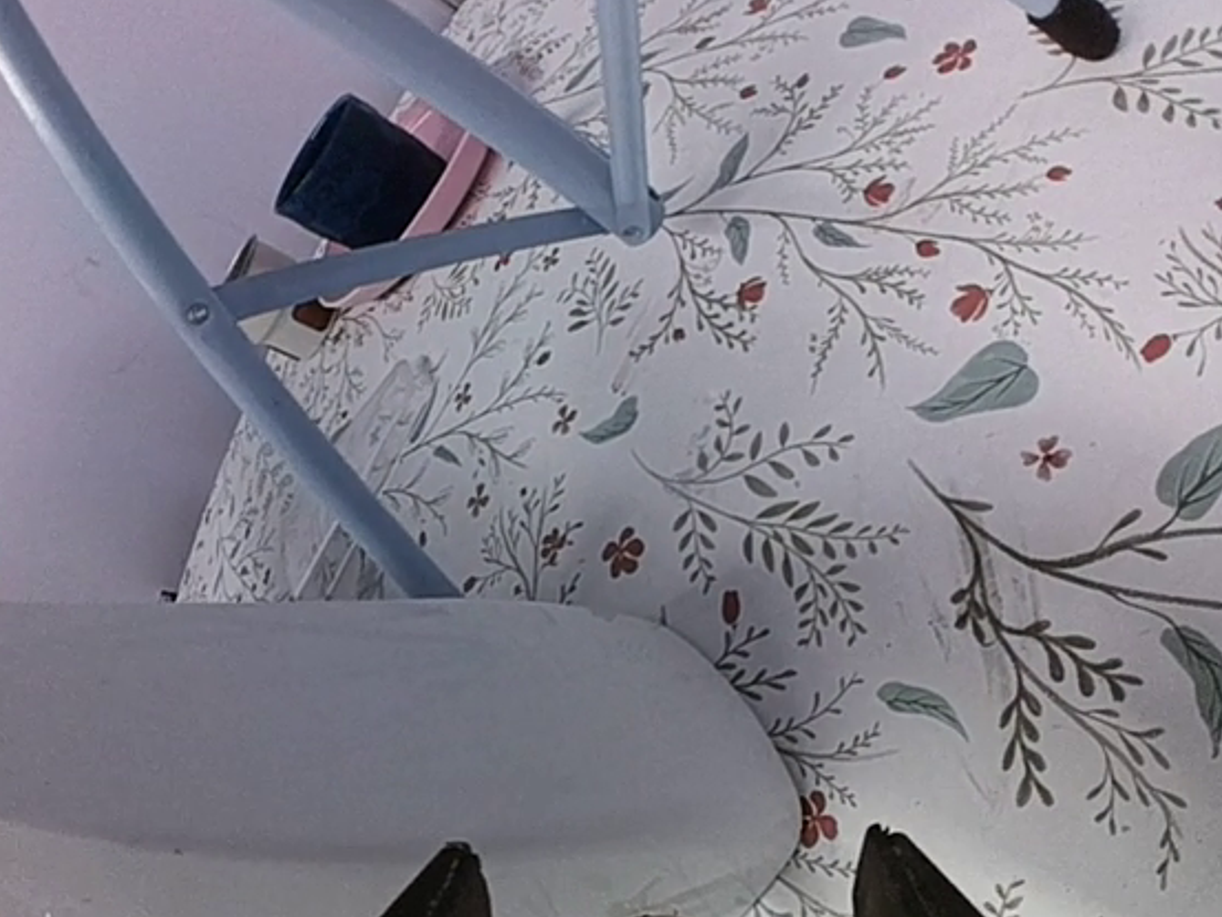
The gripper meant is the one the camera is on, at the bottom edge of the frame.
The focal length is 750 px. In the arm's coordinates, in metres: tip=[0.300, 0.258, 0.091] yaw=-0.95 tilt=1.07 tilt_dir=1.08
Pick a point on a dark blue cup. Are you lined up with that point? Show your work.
Dark blue cup: pixel (363, 175)
Going straight down, the gripper lands at: (911, 845)
Offset right in the picture ≈ -0.237 m
Offset up in the picture ≈ 0.354 m
Picture right, in the arm's axes = (cos(yaw), sin(yaw)) = (cos(-0.95), sin(-0.95)) = (0.582, -0.813)
Picture up, in the arm's axes = (-sin(yaw), cos(yaw)) = (0.813, 0.582)
Move = offset right × picture right + offset up × picture up = -0.237 × (0.582, -0.813) + 0.354 × (0.813, 0.582) = (0.150, 0.399) m
Target = tip + move = (0.300, 0.258) + (0.150, 0.399) = (0.450, 0.657) m
Distance to move = √(0.150² + 0.399²) = 0.426 m
Lined up (within 0.02 m)? 0.426 ≥ 0.02, so no
